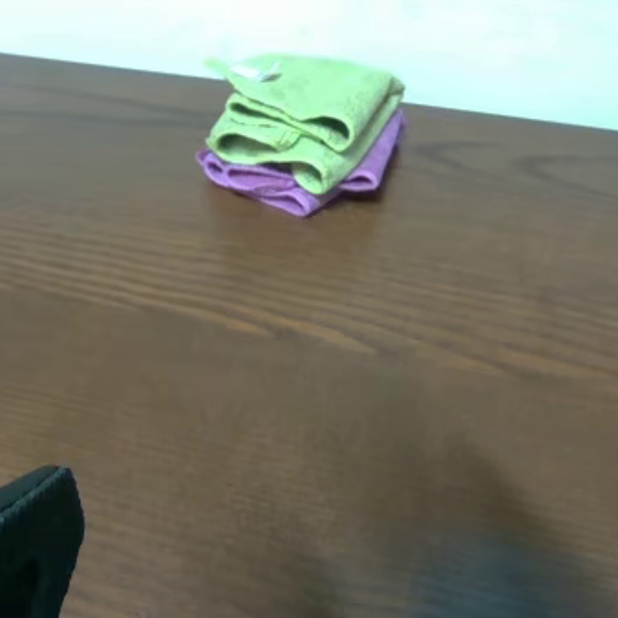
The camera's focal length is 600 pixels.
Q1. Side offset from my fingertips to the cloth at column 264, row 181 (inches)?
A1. Left: 2.4 in

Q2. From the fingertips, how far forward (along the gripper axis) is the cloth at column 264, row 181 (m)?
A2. 0.348 m

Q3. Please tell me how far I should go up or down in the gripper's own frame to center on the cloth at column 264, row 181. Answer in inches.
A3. Down: 1.8 in

